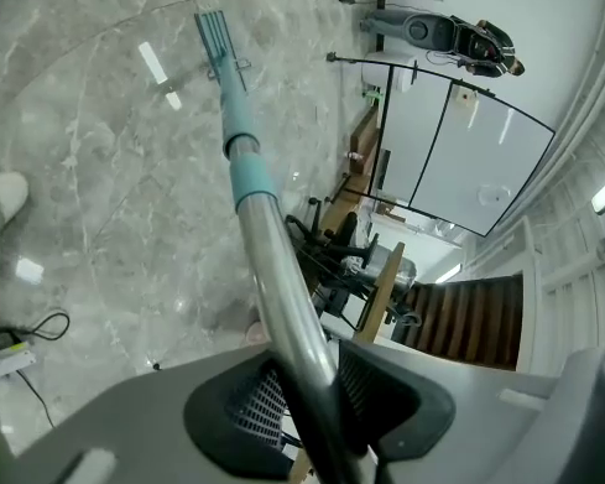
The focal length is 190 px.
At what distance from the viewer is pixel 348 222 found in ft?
4.027

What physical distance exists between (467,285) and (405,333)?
136.5cm

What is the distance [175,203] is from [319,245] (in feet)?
3.705

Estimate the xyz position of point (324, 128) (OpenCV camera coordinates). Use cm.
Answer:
(16.1, -89.3, 133.6)

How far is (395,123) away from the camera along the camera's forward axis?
2.353 metres

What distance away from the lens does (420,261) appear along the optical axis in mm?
4121

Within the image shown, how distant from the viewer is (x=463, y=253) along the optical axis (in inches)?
128.43

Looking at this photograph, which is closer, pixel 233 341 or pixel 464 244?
pixel 233 341

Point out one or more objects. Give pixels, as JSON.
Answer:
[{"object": "teal sleeve", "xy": [248, 170]}, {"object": "metal pole", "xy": [292, 322]}]

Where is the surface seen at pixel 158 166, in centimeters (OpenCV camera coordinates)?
(-44.2, -23.5, 48.6)

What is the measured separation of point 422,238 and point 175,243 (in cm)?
421.9

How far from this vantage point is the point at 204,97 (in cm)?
51.5

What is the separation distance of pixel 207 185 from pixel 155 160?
0.731ft

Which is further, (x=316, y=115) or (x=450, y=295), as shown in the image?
(x=450, y=295)

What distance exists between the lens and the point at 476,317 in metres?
1.873

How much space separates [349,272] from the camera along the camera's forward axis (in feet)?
4.360

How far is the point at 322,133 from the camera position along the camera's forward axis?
1339mm

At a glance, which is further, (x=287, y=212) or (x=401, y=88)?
(x=401, y=88)
